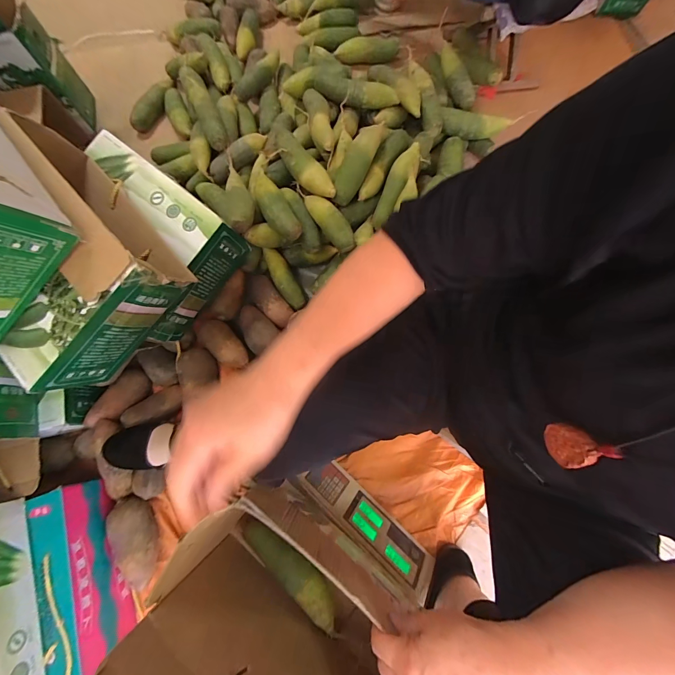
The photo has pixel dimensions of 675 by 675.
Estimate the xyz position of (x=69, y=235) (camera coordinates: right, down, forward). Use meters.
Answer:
(-0.352, -0.134, 0.414)

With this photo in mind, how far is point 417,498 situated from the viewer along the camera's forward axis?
2.232ft

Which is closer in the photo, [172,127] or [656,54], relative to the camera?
[656,54]

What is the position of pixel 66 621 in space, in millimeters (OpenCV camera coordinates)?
(-449, 470, 522)

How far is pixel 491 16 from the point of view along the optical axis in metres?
0.820

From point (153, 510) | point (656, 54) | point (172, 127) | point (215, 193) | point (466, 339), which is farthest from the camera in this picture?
point (172, 127)

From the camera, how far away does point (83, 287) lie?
1.451ft

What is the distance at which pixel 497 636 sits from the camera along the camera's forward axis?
284 mm

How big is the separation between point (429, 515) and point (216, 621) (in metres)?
0.452

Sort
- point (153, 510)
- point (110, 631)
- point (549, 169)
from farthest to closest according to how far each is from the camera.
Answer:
1. point (153, 510)
2. point (110, 631)
3. point (549, 169)

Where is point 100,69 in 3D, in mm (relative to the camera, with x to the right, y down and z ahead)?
(-740, -838, 984)

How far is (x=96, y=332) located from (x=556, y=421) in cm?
58.9

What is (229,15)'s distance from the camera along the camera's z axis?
981 mm

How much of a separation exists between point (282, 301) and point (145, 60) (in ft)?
3.166

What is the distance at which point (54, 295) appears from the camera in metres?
0.457

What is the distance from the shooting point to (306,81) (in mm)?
786

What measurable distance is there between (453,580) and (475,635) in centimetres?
34.8

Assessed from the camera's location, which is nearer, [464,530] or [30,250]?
[30,250]

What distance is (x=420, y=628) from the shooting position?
307 millimetres

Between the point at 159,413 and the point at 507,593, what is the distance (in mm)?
718

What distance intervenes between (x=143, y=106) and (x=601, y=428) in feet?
4.119

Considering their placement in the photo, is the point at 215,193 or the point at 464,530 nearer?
the point at 464,530

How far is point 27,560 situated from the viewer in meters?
0.537
